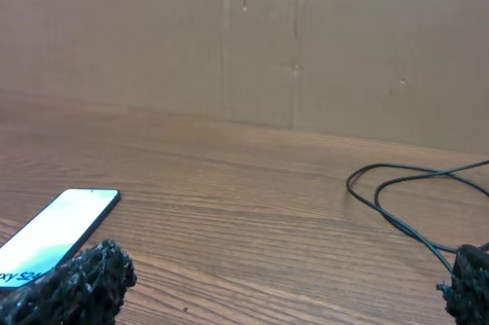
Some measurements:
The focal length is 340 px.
Operator: Does the phone lie closer than 20 cm to the tips of the claw?
Robot: No
